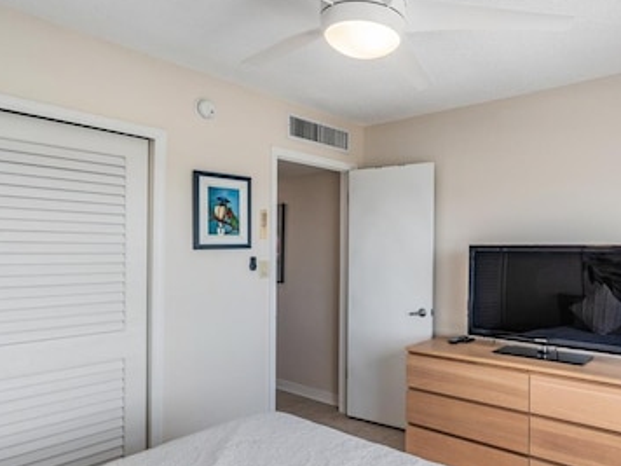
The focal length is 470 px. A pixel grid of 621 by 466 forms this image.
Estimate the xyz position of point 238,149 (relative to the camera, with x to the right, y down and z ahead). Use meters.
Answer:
(-0.42, -0.53, 3.14)

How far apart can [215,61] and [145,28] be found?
0.43 m

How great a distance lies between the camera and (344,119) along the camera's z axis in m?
3.76

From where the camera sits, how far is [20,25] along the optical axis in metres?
2.42

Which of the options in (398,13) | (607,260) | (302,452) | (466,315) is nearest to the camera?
(398,13)

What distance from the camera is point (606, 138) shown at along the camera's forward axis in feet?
8.21

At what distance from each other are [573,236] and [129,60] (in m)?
2.70

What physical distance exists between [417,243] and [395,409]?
1.27 metres

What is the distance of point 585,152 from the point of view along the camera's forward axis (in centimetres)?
260

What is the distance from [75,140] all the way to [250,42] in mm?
989

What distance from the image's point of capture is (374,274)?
3.61 metres

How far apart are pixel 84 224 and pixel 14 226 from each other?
0.28 metres

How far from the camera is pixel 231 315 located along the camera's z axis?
3076mm

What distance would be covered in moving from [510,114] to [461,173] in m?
0.52

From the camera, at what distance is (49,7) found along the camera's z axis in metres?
2.36

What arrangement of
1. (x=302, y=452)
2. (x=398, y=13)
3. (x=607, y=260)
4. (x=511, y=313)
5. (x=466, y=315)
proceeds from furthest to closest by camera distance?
1. (x=466, y=315)
2. (x=511, y=313)
3. (x=607, y=260)
4. (x=302, y=452)
5. (x=398, y=13)

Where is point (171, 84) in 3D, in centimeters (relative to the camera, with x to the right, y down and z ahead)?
(-74, -84, 288)

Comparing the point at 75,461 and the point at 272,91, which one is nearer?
the point at 75,461

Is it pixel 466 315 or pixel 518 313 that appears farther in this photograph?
pixel 466 315

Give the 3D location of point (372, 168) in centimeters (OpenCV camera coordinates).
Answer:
(53, -52, 373)

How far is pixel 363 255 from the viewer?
145 inches

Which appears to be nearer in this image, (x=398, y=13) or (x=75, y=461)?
(x=398, y=13)

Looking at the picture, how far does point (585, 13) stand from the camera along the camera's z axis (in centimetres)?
189
